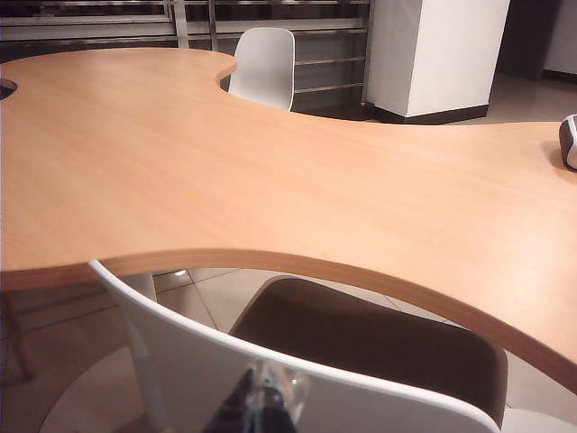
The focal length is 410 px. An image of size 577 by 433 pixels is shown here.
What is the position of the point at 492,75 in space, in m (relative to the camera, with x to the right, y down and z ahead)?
(1.667, -1.207, 3.491)

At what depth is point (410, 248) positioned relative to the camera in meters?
0.42

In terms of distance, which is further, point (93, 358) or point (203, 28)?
point (203, 28)

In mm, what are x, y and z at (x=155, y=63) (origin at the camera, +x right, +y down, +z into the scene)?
(-501, -549, 1465)

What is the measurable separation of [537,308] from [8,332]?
160.3 cm

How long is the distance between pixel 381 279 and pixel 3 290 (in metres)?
0.36

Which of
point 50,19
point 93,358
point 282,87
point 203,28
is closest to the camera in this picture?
point 93,358

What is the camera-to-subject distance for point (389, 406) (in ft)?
0.70

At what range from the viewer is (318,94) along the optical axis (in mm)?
3455

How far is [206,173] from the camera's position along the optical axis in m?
0.59

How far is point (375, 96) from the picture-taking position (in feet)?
11.81

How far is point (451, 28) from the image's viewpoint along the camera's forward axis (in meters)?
3.12

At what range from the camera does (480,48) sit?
10.867ft

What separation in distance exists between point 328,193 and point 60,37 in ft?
8.78

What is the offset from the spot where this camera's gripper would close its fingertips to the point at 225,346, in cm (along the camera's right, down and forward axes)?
(-3.0, 3.4, 13.5)

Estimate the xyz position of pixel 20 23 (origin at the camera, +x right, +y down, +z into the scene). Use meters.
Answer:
(-1.584, -1.118, 2.339)

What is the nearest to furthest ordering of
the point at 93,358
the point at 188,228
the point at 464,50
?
the point at 188,228, the point at 93,358, the point at 464,50

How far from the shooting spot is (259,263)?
1.370 feet

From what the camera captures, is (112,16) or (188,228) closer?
(188,228)

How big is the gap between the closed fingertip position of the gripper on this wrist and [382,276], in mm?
301

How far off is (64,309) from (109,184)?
3.901 ft

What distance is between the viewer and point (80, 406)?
3.777 feet

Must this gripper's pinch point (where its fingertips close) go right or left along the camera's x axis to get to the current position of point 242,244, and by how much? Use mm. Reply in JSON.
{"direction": "left", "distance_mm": 46}

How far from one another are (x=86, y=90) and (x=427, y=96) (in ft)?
9.32

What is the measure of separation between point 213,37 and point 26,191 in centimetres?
267.1

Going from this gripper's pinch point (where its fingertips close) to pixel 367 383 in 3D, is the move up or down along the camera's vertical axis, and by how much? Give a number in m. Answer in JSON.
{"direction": "down", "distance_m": 0.047}

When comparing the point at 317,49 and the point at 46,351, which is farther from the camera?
the point at 317,49
